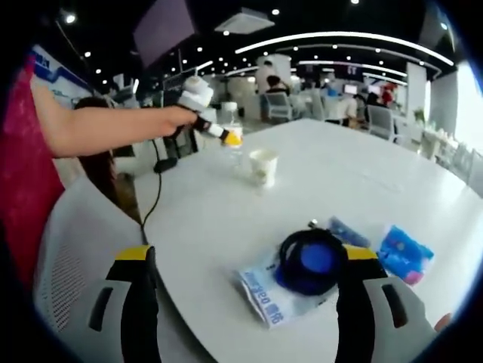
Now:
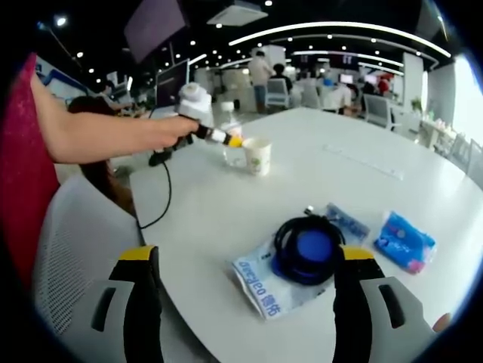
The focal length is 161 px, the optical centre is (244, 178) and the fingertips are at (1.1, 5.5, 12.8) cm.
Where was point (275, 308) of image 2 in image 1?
[278, 317]
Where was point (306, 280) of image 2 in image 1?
[308, 290]
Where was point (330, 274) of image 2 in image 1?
[332, 285]
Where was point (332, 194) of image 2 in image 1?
[334, 207]
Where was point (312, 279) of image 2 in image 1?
[314, 289]
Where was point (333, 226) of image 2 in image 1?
[336, 239]
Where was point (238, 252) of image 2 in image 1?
[244, 262]
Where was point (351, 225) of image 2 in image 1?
[352, 238]
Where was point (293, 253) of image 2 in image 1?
[297, 265]
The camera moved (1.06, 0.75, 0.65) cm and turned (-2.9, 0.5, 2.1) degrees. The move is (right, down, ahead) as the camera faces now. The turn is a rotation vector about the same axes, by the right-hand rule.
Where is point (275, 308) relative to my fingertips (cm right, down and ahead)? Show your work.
In image 1: (278, 317)
Lens distortion: too large to triangulate
Estimated depth ≈ 14.4 cm
Right of the camera ≈ 3.7 cm
Down from the camera ≈ 15.7 cm
From the fingertips = (right, down, depth) - fingertips = (3.7, 15.7, 14.4) - (1.1, 5.5, 12.8) = (2.6, 10.2, 1.6) cm
Between the fingers? no
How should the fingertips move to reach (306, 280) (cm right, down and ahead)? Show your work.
In image 1: (308, 290)
Lens distortion: too large to triangulate
Estimated depth ≈ 17.2 cm
Right of the camera ≈ 8.2 cm
Down from the camera ≈ 13.6 cm
From the fingertips = (right, down, depth) - fingertips = (8.2, 13.6, 17.2) - (1.1, 5.5, 12.8) = (7.1, 8.1, 4.4) cm
Between the fingers? no
